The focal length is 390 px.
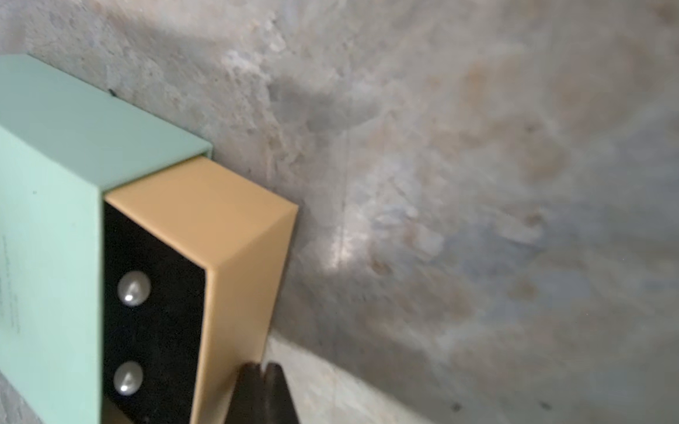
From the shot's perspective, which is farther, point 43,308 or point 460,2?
point 43,308

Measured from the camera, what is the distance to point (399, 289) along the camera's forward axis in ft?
0.30

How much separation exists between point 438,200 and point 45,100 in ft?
0.35

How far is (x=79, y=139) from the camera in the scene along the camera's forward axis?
0.09 m

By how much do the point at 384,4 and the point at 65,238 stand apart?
84 millimetres

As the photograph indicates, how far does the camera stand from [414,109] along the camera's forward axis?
0.254 ft

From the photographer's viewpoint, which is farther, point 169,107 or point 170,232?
point 169,107

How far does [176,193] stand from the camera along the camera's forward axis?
8.2 cm

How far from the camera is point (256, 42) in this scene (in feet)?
0.28

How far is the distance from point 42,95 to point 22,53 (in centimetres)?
4.6

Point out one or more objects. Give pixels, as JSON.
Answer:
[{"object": "earrings", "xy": [134, 287]}]

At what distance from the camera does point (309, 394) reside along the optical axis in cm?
11.4

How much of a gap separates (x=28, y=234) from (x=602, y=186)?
0.400 feet

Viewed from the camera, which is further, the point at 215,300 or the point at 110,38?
the point at 110,38

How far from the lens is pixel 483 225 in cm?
8.0

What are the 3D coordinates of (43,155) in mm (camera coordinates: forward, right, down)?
(77, -67, -12)

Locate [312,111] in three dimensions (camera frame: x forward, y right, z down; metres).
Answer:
(0.085, -0.006, -0.021)

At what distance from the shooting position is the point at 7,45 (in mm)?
125
